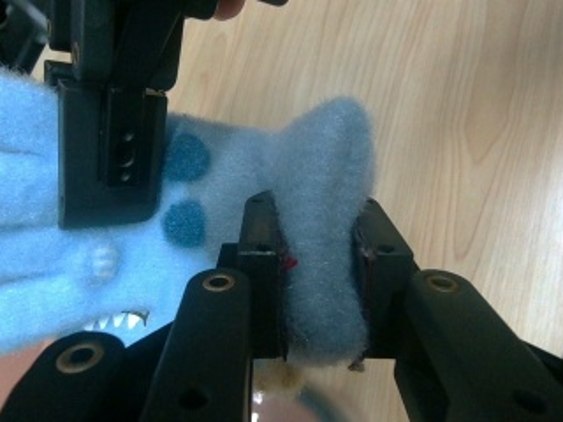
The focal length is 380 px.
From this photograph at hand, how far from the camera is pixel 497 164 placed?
0.726 ft

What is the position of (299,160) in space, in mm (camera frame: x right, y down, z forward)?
(4, -12, 93)

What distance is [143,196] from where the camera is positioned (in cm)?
10.5

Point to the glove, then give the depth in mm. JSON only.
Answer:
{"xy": [6, 218], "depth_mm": 96}

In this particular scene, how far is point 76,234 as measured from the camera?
107 millimetres

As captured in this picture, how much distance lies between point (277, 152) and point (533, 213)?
174mm

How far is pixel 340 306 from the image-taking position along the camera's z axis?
0.075 m

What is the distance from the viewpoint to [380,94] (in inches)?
10.38

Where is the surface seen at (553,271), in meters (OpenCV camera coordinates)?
(0.137, 0.031, 0.194)

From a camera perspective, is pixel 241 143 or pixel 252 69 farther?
pixel 252 69

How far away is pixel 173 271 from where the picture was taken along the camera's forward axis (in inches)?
4.14

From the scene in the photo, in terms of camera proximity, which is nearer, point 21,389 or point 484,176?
point 21,389

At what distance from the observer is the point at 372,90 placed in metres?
0.267

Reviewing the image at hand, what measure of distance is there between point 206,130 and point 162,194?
0.022 m

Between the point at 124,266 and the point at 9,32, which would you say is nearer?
the point at 124,266

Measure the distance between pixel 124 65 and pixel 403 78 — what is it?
0.221m

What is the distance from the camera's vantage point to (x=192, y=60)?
345 millimetres

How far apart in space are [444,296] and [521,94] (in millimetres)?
216
